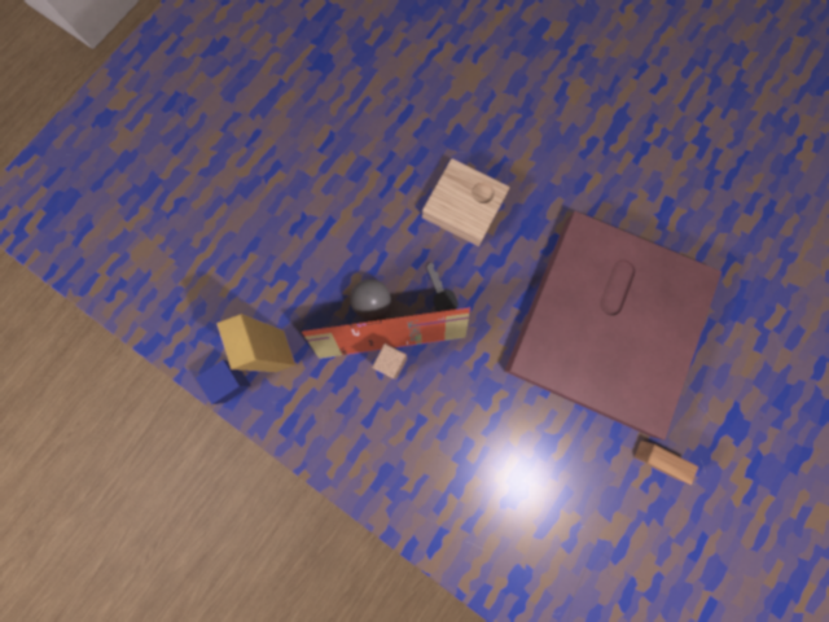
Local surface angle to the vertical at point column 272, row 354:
0 deg
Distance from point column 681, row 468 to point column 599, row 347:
0.129 metres
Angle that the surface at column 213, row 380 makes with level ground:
0 deg
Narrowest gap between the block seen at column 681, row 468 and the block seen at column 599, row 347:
0.008 metres
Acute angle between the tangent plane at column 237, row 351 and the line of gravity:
90 deg
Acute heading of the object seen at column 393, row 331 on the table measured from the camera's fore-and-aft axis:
81 deg
